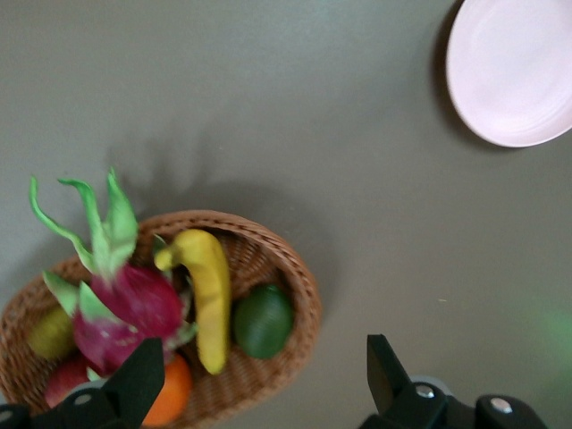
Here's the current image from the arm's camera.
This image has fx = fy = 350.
Query: Panning which way, left or right, would be sensible if you want the pink plate @ <509, 51> centred in the shot?
Result: right
Query: If you push the banana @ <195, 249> toward the centre of the photo, on which side of it are you, right or left?
Result: left
